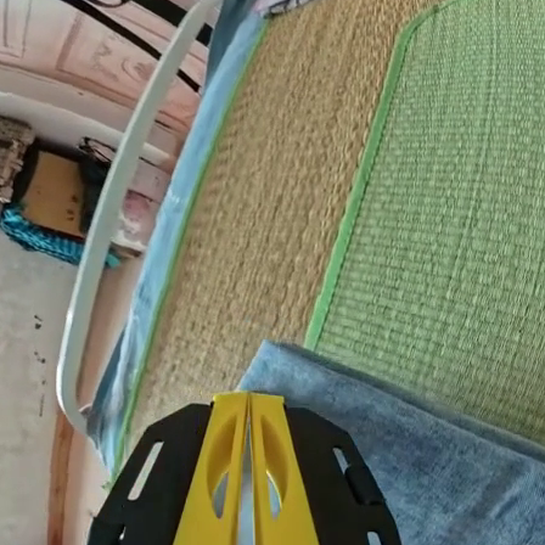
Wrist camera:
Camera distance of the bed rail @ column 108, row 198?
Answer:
Looking through the camera, the bed rail @ column 108, row 198 is about 25 inches away.
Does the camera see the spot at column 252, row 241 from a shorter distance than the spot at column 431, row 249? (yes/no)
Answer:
no
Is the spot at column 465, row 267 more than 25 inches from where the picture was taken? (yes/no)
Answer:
no
